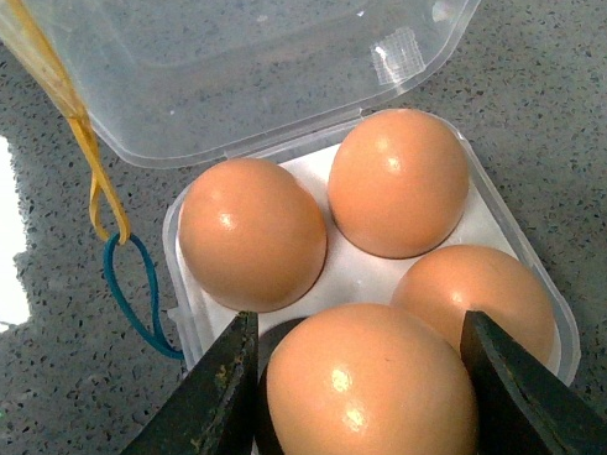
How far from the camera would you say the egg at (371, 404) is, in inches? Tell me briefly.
From the lens, the egg at (371, 404) is about 3.1 inches away.

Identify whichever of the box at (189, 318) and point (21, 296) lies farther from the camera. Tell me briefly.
Looking at the box at (189, 318) and point (21, 296), the one further back is point (21, 296).

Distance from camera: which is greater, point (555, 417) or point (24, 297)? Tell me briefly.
Of point (555, 417) and point (24, 297), the one sitting further away is point (24, 297).

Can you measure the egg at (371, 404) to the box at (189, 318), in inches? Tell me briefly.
Measured point to point, the egg at (371, 404) and the box at (189, 318) are 3.1 inches apart.

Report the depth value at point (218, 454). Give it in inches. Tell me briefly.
The distance between the lens and point (218, 454) is 2.8 inches.

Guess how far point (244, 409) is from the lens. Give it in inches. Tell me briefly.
The distance between the lens and point (244, 409) is 3.4 inches.

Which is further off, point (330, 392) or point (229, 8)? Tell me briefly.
From the camera's viewpoint, the farther of point (330, 392) and point (229, 8) is point (229, 8).

